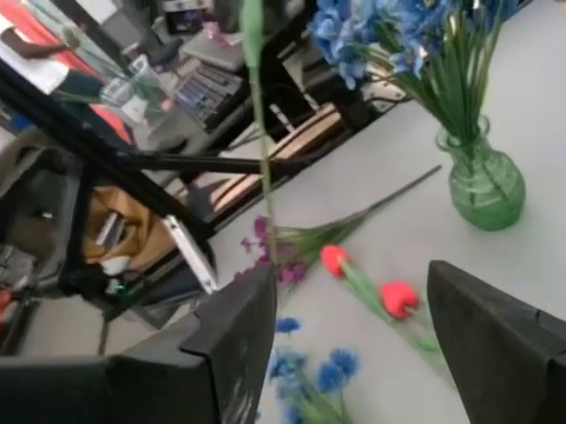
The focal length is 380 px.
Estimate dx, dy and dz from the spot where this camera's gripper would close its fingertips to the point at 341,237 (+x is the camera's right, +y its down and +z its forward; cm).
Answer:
(6.5, 1.8, 44.5)

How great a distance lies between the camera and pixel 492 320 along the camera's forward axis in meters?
0.069

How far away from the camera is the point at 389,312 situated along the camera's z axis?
418 mm

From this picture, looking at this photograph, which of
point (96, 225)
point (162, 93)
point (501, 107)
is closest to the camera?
point (501, 107)

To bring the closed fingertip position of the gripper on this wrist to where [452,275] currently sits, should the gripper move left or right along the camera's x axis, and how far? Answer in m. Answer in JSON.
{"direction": "right", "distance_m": 0.020}

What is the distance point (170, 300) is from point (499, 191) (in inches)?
50.25

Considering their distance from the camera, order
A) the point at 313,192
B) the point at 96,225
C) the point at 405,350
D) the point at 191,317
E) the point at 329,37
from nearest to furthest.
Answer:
the point at 191,317 → the point at 329,37 → the point at 405,350 → the point at 313,192 → the point at 96,225

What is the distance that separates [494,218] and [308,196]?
0.324m

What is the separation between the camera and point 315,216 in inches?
24.22

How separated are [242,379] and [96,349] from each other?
9.535 ft

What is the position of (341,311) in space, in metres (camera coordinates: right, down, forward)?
(0.074, 0.126, 0.475)

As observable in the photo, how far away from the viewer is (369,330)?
0.434 meters

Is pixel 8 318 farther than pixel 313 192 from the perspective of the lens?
Yes

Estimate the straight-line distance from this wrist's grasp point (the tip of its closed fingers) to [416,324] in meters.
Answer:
0.336

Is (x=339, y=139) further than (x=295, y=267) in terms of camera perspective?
Yes

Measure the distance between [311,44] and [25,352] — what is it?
3632 mm

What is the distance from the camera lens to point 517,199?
14.79 inches

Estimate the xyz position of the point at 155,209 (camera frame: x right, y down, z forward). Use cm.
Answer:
(-22.1, -0.5, 69.0)

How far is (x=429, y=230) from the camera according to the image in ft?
1.527

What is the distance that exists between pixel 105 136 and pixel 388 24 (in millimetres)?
517

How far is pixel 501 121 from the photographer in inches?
19.47

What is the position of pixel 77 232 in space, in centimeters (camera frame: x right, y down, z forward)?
(-36.9, 3.7, 72.1)

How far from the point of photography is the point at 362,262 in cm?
50.2

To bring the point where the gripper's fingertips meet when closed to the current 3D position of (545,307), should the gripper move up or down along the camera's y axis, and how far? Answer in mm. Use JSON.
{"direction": "down", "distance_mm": 71}

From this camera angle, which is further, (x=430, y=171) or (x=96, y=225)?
(x=96, y=225)

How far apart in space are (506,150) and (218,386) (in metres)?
0.510

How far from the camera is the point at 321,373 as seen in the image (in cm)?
42.9
